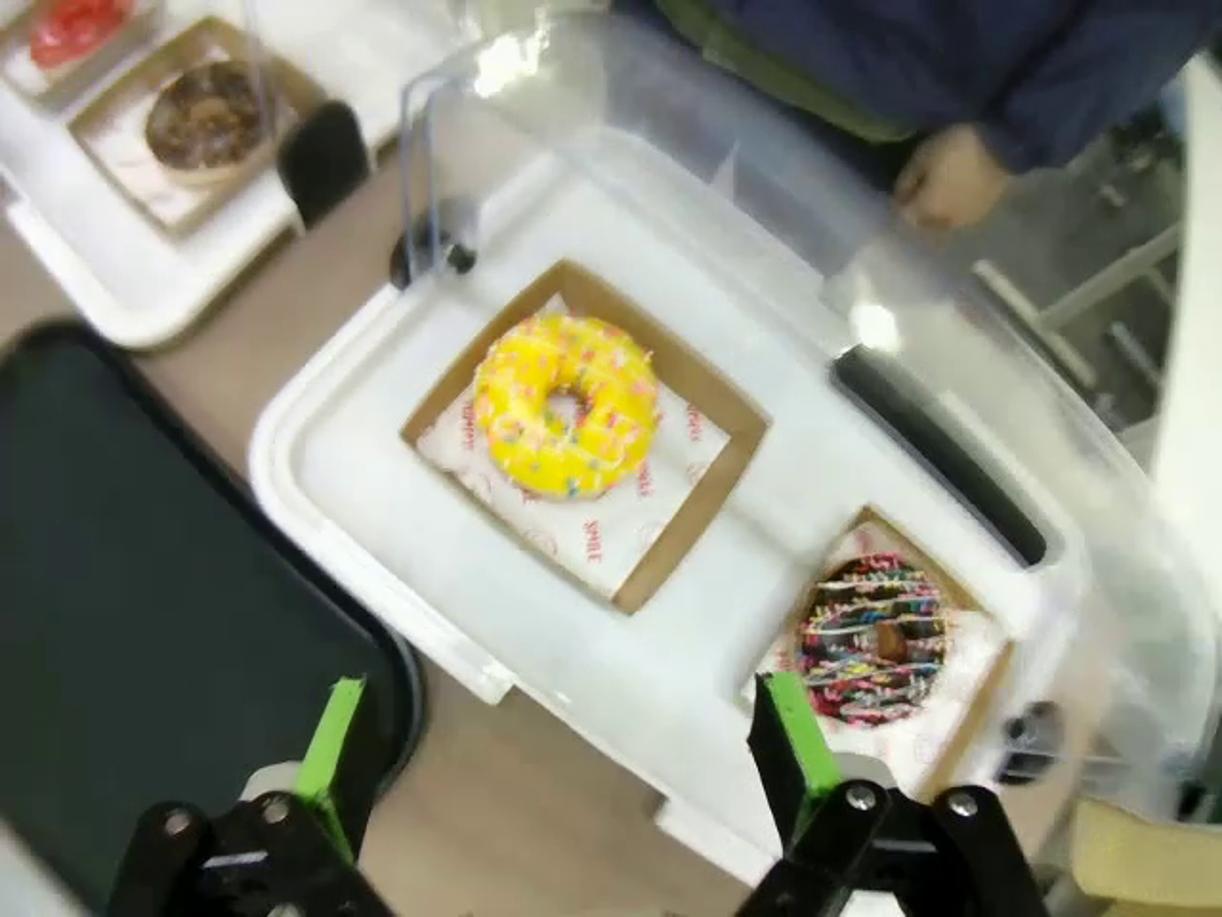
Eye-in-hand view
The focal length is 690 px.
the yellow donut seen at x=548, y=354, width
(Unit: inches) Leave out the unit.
3.5

